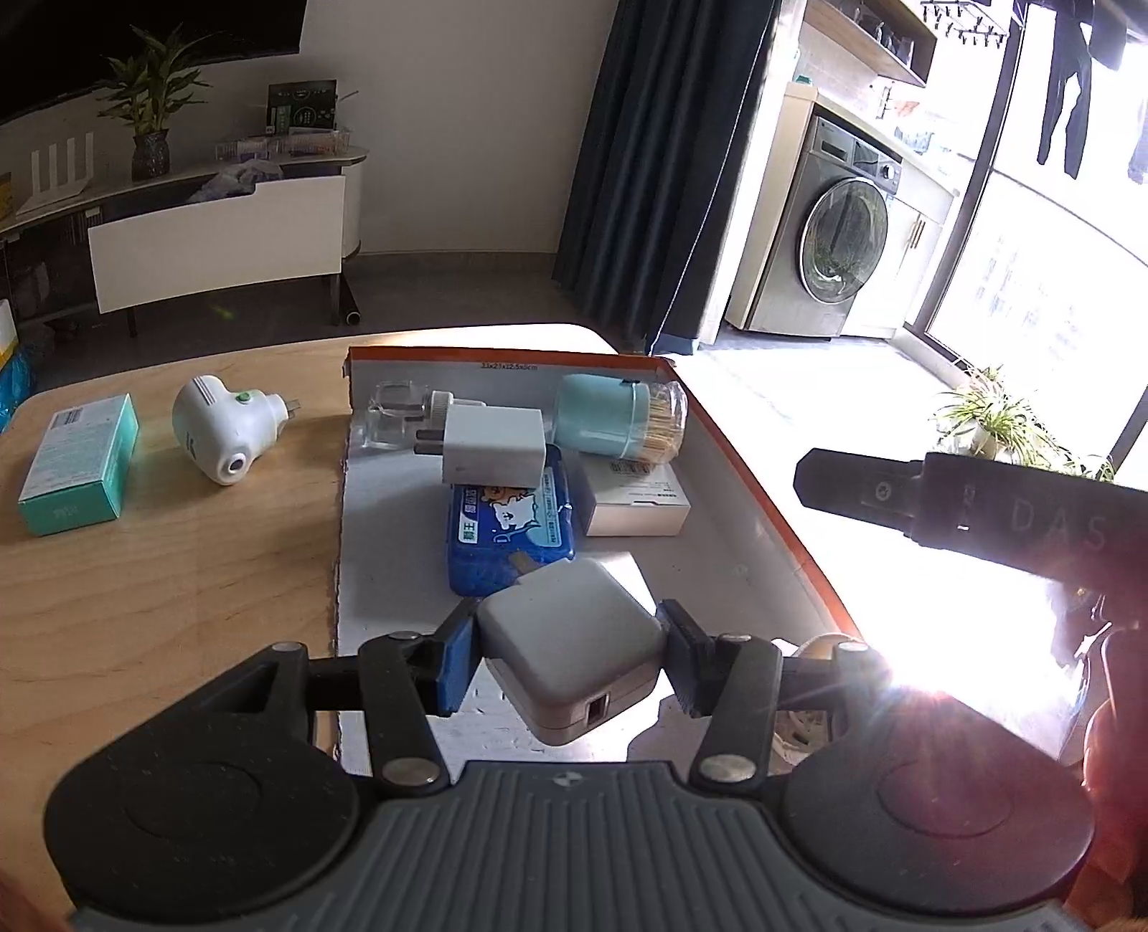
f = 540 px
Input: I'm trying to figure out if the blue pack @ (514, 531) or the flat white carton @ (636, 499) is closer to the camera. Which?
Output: the blue pack
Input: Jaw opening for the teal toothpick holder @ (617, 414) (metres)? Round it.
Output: 0.05 m
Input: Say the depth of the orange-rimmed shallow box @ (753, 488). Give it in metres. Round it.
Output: 0.29 m
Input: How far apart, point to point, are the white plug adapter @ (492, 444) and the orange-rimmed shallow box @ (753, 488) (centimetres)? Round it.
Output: 15 cm
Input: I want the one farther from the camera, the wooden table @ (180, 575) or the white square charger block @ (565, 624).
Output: the wooden table
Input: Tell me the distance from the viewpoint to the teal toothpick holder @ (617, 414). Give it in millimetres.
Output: 285 mm
